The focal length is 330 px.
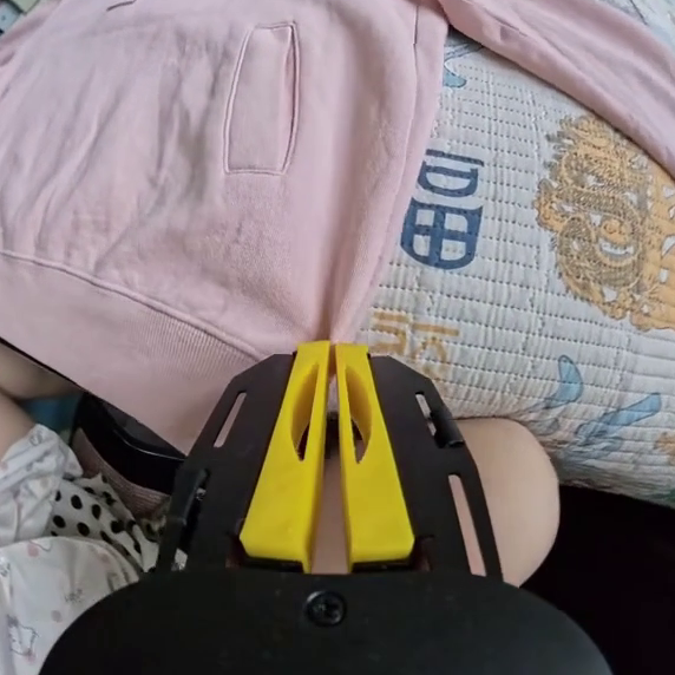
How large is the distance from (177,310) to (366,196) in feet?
0.492

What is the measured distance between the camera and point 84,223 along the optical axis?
22.4 cm

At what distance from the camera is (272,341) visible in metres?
0.213

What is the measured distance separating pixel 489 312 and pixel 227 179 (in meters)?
0.210

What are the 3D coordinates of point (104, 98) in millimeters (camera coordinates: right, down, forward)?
(-233, -246, 235)

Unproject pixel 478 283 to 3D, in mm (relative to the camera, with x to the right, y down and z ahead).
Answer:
(102, -39, 228)

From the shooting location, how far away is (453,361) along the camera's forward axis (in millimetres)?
238

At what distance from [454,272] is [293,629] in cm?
23.0

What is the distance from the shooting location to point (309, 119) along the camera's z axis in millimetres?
214

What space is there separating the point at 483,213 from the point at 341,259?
116mm

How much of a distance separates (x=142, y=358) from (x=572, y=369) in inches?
13.02

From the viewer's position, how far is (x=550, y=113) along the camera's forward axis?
22.9cm

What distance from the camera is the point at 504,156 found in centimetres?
23.1

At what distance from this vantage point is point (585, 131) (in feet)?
0.736

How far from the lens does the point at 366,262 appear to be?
21.7 cm

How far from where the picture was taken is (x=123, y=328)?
0.217 metres

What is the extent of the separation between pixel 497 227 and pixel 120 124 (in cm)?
33.6

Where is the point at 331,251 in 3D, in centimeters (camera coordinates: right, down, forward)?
(-0.4, -5.7, 21.8)
